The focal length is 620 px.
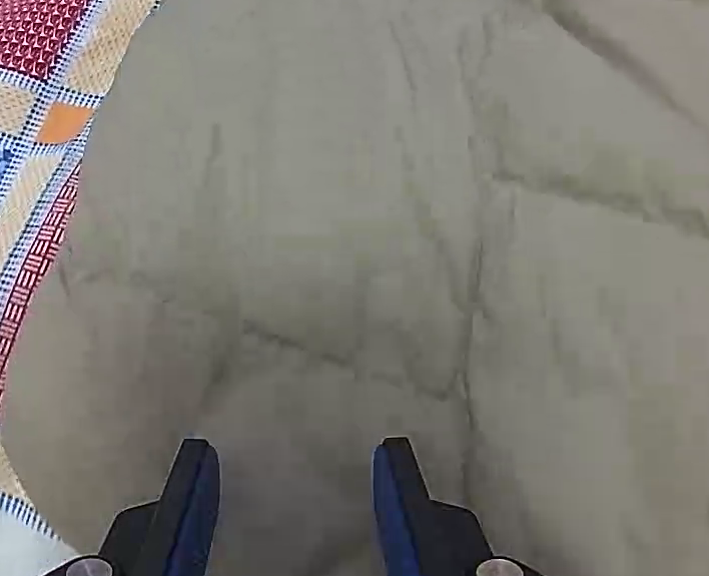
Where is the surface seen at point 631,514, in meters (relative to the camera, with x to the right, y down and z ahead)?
(0.062, 0.049, 0.121)

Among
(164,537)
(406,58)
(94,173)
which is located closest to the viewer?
(164,537)

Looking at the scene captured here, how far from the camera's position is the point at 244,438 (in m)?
0.135

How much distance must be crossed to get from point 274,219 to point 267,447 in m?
0.052

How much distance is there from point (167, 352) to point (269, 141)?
0.057 metres

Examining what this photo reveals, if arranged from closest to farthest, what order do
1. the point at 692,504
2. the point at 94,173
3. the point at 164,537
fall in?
the point at 164,537
the point at 692,504
the point at 94,173

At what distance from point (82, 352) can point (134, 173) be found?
46 millimetres

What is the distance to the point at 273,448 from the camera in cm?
13.5

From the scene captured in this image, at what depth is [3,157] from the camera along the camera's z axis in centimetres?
18.8

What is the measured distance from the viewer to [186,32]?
0.540 feet

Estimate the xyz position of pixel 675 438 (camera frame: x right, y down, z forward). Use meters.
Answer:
(0.073, 0.033, 0.123)

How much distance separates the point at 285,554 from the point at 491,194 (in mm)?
100

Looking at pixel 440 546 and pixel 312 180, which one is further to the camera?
pixel 312 180

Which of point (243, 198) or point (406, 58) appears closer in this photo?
point (243, 198)

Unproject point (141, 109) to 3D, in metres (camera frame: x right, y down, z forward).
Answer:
(-0.055, -0.047, 0.152)

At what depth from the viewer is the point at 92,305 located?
13.9 centimetres

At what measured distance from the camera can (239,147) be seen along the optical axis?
14.9 centimetres

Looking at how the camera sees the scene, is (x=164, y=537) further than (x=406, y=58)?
No

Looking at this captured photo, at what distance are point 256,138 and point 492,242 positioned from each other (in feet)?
0.208

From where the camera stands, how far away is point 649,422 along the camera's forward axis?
0.410 feet

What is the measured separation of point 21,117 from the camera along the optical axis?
0.193 m

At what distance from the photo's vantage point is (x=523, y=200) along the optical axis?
0.151 meters

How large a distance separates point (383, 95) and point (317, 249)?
5.0 cm
